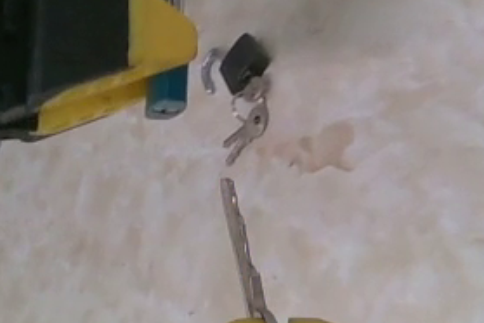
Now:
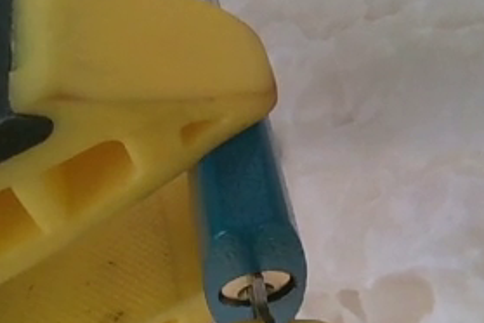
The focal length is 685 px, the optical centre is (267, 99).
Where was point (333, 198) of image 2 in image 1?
[302, 82]
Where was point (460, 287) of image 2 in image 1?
[369, 126]
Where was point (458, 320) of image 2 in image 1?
[366, 145]
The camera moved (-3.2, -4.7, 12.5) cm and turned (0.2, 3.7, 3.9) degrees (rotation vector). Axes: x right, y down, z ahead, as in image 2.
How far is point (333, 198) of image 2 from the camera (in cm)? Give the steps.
Same point in image 1: (302, 82)
Lens distortion: small
Without the rotation = (302, 82) rotated by (-0.2, -3.7, -3.9) degrees = (257, 84)
Shift in y = 84 - 198 = -114 px
Pixels from centre = 84 - 99 = -15 px
Depth = (focal length * move down - pixels from centre * move ahead) / shift = (685 * (-4.7) - (-15) * 12.5) / (-114) = (-3219.5 - (-187.5)) / (-114) = -3032 / (-114) = 26.6 cm
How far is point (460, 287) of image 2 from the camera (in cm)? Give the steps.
Same point in image 1: (369, 126)
Lens distortion: small
Without the rotation = (369, 126) rotated by (-0.2, -3.7, -3.9) degrees = (326, 123)
Shift in y = 123 - 287 = -164 px
Pixels from centre = 123 - 99 = 24 px
Depth = (focal length * move down - pixels from centre * move ahead) / shift = (685 * (-4.7) - 24 * 12.5) / (-164) = (-3219.5 - 300) / (-164) = -3519.5 / (-164) = 21.5 cm
